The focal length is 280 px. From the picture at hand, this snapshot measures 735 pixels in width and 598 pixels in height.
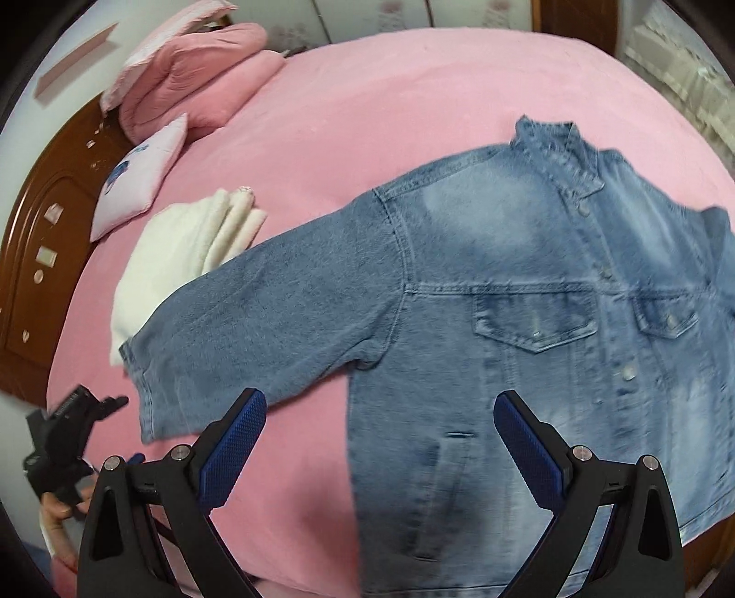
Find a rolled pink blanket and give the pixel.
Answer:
(202, 78)

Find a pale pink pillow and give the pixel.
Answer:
(138, 179)

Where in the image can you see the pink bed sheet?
(390, 101)

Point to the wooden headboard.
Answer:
(41, 239)

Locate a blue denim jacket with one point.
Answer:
(528,322)

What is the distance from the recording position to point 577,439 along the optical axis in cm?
17.6

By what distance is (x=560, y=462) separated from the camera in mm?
60

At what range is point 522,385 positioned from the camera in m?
0.208

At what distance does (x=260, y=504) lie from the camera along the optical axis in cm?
20.9

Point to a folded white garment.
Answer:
(184, 249)
